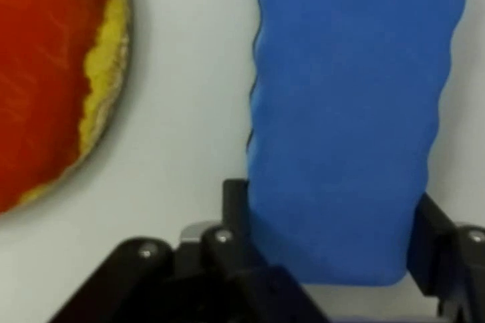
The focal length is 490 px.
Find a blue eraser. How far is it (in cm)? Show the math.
Location: (351, 94)
Edge pixels: (253, 91), (438, 105)
Size in pixels = √((438 − 253)² + (105 − 91)²) = 186 px
Actual size ≈ 5.2 cm
Depth = focal length × actual size ÷ size in pixels = 490 × 5.2 ÷ 186 = 13.7 cm
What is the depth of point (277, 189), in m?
0.15
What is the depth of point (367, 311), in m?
0.19
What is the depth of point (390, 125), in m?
0.14
